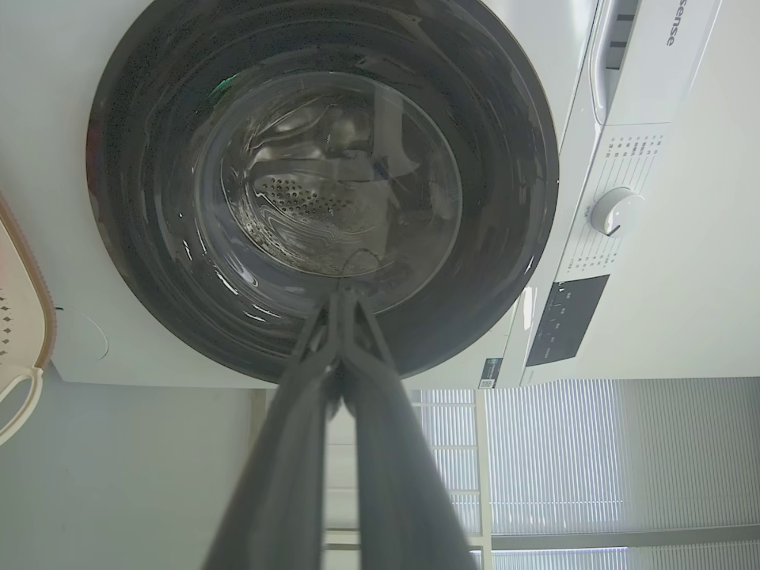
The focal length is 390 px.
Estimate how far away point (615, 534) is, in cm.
171.6
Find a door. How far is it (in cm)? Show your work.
Pixel: (154, 159)
Edges: (89, 191), (556, 191)
Size in pixels = 556 − 89 = 467 px
Physical size ≈ 49.1 cm
Distance from the camera = focal length × physical size / size in pixels = 390 × 49.1 / 467 = 41.0 cm
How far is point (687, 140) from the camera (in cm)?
42.8
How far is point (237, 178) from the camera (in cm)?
48.2
